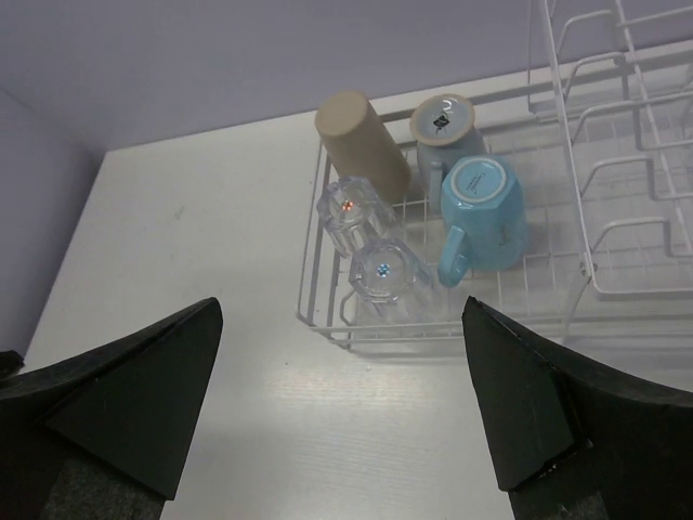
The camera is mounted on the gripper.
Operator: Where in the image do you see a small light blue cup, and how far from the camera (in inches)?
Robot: 446,135, 16.8 in
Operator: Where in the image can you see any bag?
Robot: I can't see the bag here.
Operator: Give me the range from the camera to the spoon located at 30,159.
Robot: There isn't a spoon in this view.
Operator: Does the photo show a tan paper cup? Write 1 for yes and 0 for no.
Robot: 1
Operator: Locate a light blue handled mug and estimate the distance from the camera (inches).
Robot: 487,211, 14.1 in
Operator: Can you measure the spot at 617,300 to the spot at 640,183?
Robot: 5.7 in
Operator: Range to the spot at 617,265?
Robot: 17.6 in
